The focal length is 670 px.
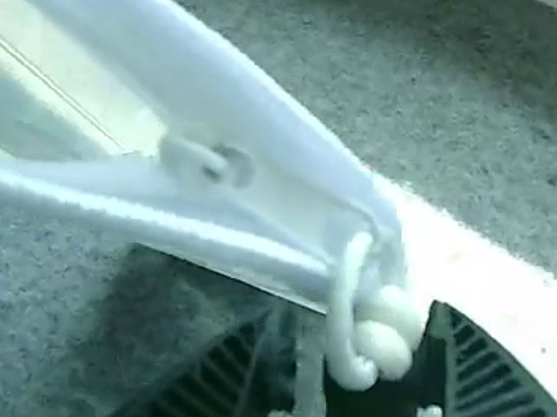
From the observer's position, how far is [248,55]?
38.0 centimetres

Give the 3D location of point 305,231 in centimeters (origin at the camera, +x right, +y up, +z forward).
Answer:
(0.5, -0.4, 12.4)

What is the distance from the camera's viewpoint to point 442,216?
310mm

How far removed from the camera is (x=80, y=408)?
25.8cm

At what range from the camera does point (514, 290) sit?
0.286m

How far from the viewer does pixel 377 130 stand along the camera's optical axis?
13.60 inches

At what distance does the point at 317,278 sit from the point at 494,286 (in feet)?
0.620

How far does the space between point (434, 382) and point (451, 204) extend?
0.691 ft

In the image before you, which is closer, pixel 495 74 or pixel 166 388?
pixel 166 388

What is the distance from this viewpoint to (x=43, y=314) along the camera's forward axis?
0.923ft

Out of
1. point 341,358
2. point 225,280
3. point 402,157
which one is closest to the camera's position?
point 341,358

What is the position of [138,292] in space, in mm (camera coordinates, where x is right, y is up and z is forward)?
(-58, -35, 288)

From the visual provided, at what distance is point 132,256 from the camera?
0.298 metres

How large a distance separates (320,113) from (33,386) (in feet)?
0.612

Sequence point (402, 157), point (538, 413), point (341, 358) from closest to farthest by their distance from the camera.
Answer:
point (538, 413) → point (341, 358) → point (402, 157)

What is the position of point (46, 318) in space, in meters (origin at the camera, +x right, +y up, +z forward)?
(-0.092, -0.044, 0.280)

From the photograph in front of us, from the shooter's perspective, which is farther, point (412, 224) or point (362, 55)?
point (362, 55)

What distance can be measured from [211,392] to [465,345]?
44mm

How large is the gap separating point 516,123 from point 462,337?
0.261 m

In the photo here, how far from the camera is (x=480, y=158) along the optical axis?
1.095 feet

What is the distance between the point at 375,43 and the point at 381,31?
0.013 m

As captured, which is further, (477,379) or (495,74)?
(495,74)

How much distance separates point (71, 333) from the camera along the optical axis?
0.276 metres
